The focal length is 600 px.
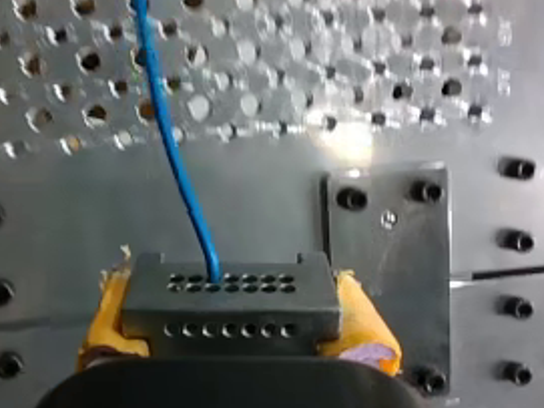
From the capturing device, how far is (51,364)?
0.765 ft

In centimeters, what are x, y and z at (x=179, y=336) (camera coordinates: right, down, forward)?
(-1.7, 2.5, 11.1)

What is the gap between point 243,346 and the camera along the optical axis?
4.42 inches

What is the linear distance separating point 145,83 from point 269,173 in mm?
59

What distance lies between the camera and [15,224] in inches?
8.76

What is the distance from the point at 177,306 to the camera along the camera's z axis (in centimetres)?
11.0

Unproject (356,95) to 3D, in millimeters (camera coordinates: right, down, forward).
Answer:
(33, -43, 242)

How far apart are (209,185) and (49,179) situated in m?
0.061

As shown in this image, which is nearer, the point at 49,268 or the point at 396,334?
the point at 49,268

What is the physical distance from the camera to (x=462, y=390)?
10.66 inches

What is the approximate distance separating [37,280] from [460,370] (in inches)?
7.16

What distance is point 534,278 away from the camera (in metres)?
0.269

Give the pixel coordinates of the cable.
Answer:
(169,145)

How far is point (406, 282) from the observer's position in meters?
0.253

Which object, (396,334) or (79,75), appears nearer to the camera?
(79,75)

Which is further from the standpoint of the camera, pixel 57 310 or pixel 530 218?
pixel 530 218

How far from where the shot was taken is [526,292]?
0.269m

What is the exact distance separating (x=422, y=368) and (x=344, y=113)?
112 millimetres
